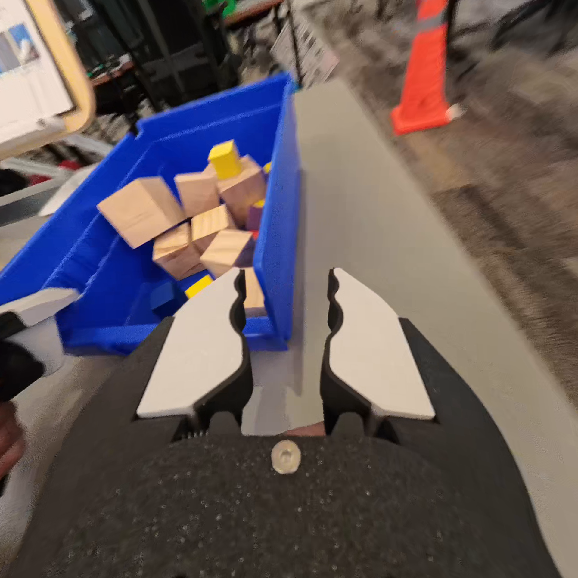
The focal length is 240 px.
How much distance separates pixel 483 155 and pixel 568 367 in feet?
3.497

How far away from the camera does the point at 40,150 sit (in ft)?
9.318

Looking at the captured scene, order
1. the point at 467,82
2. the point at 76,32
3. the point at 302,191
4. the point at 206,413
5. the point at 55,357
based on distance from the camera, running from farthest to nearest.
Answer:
the point at 76,32
the point at 467,82
the point at 302,191
the point at 55,357
the point at 206,413

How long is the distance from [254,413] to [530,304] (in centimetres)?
101.6

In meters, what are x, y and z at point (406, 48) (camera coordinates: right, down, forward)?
(1.100, -2.240, 2.263)

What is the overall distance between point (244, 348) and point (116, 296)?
24.0 cm

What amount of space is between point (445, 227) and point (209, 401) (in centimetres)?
24.3

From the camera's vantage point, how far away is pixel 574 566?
0.104m

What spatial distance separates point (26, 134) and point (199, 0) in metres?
1.446

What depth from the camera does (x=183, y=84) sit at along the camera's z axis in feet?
4.521

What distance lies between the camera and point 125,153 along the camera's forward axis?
29.0cm

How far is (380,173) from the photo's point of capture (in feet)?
0.953

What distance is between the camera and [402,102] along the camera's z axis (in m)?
1.488

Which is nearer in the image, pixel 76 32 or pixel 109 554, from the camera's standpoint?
pixel 109 554

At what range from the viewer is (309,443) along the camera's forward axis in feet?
0.169

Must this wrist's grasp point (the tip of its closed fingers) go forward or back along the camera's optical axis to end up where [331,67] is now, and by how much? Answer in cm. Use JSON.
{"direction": "forward", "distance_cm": 169.1}

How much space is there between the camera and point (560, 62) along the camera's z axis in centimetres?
148.8

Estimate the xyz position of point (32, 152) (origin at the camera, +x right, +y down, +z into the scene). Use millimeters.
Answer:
(-3142, -1675, 2969)

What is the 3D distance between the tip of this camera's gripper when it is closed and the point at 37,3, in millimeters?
499

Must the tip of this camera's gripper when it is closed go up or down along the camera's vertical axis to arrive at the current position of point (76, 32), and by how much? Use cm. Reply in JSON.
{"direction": "up", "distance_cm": 236.5}

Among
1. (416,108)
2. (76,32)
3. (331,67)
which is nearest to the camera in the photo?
(416,108)

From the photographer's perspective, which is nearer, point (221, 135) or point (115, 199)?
point (115, 199)

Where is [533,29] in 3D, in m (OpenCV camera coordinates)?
(1.818, -1.923, 1.800)

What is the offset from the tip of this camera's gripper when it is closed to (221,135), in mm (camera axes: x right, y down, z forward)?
(-87, -191, 173)

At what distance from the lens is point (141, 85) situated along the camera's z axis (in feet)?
6.772

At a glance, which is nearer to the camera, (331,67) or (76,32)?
(331,67)

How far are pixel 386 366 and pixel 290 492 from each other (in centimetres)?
4.3
